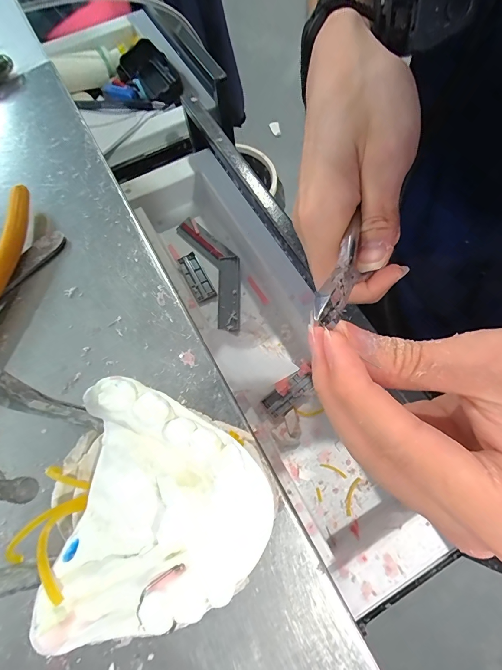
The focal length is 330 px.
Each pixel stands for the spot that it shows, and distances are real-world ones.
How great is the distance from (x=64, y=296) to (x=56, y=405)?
0.069 metres

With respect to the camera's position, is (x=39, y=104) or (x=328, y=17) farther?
(x=39, y=104)

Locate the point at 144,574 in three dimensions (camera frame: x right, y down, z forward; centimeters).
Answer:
(-2.9, 6.5, 9.1)

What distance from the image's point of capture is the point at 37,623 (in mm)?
84

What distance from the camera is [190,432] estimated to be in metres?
0.098

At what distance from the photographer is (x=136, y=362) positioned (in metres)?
0.150

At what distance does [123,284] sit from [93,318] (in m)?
0.022

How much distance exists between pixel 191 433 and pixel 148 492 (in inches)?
1.12

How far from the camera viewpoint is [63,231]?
18.0 cm

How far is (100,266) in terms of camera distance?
17.2 centimetres

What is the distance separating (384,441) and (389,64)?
167mm

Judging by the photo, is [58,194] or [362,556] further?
[362,556]

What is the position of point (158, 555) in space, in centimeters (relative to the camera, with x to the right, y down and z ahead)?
(-2.7, 6.3, 9.7)

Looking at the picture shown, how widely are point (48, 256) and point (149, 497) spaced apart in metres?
0.134

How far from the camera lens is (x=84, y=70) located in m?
0.481

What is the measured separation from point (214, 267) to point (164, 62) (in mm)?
318

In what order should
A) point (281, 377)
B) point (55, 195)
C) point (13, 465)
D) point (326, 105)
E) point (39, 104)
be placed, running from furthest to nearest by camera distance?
point (281, 377), point (39, 104), point (55, 195), point (326, 105), point (13, 465)

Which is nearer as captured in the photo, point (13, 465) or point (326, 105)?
point (13, 465)

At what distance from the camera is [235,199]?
14.72 inches

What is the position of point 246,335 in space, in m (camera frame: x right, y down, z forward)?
(-0.005, 0.000, 0.341)

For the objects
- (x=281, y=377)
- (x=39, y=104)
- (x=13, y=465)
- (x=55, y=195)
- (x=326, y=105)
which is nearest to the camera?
(x=13, y=465)

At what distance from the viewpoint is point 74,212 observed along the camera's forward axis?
18.5 cm

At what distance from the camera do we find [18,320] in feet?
0.531
